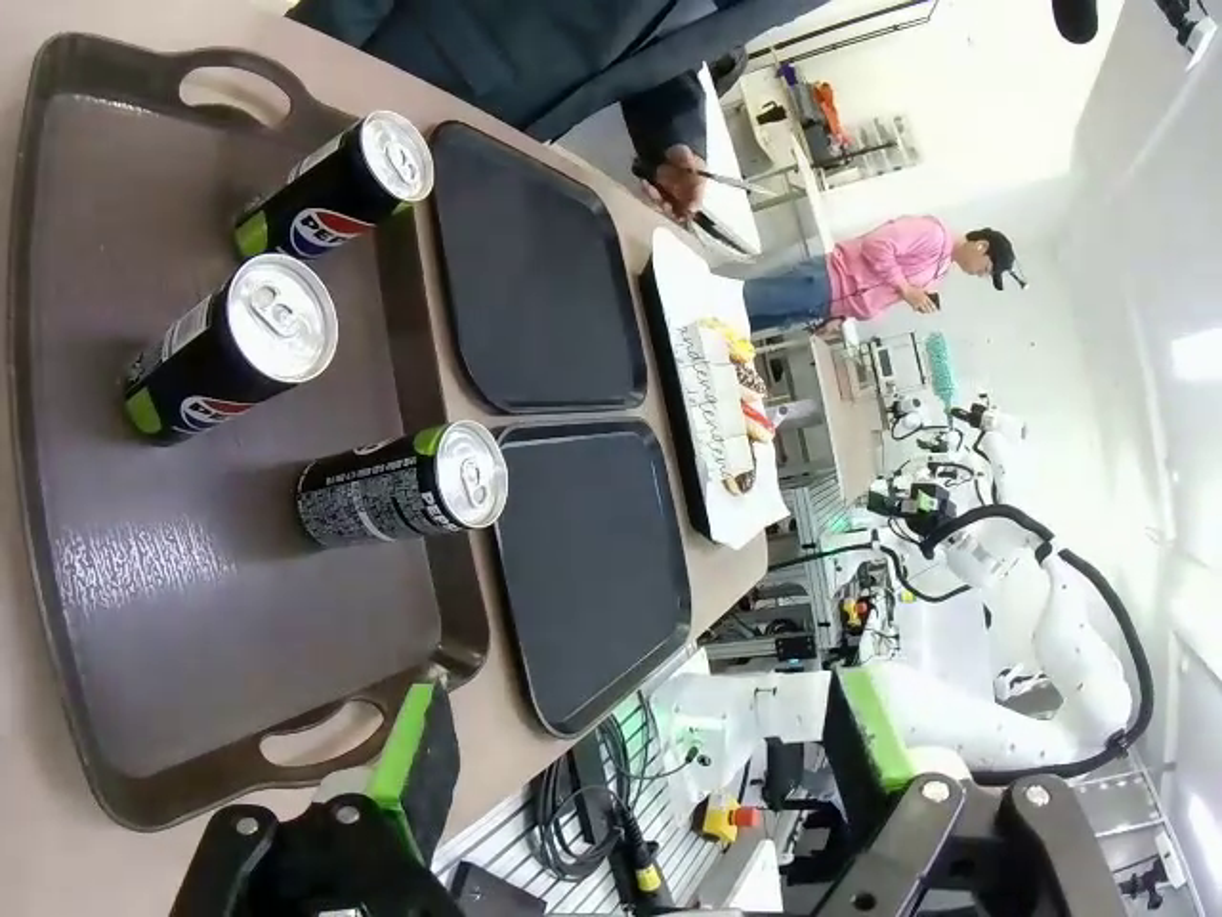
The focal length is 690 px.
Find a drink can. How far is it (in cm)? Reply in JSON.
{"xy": [434, 482], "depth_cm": 29.9}
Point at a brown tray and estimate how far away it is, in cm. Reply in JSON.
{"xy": [205, 631], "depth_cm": 29.2}
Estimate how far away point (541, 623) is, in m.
0.55
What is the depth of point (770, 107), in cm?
335.5
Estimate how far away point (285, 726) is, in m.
0.32
